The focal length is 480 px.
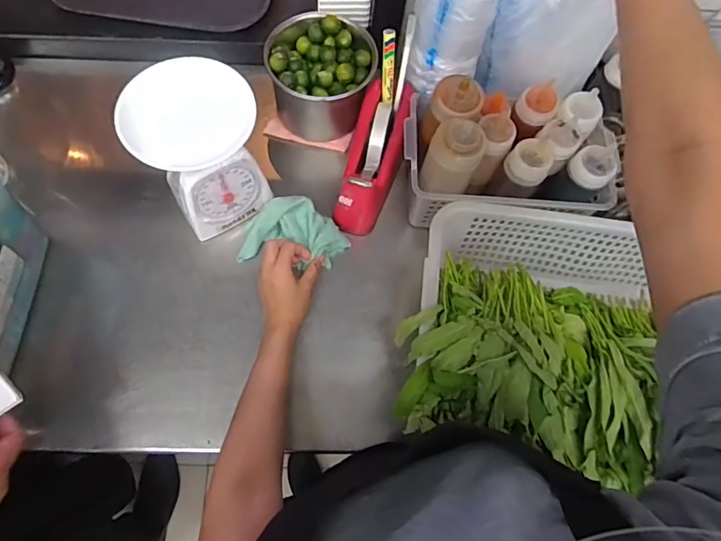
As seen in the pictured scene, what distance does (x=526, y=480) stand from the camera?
0.296 meters

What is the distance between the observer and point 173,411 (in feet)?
1.946

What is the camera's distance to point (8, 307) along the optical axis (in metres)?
0.557

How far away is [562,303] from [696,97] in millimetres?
300

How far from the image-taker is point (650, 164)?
13.52 inches

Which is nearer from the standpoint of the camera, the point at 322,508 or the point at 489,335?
the point at 322,508

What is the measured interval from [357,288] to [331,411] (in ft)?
0.568

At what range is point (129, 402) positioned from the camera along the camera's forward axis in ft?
1.943

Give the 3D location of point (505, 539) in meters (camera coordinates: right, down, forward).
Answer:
(0.074, 0.139, 0.251)

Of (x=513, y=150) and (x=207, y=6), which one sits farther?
(x=207, y=6)

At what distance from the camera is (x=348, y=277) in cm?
67.9

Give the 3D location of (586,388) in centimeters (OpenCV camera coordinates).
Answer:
(23.9, 12.7, 52.5)

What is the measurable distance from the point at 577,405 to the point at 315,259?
0.355 m

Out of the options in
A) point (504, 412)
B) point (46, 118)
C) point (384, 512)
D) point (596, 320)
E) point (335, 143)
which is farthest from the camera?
point (46, 118)

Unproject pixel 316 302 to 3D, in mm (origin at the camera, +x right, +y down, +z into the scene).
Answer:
(-62, 45, 652)

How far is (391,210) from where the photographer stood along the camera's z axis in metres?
0.734

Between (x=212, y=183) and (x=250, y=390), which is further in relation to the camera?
(x=212, y=183)

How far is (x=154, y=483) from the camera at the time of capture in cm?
121.5

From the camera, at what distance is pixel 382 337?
66.6 cm

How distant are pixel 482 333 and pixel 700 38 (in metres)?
0.305

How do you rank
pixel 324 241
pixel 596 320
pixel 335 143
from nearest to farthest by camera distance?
pixel 596 320, pixel 324 241, pixel 335 143

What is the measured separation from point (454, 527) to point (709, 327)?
0.564ft
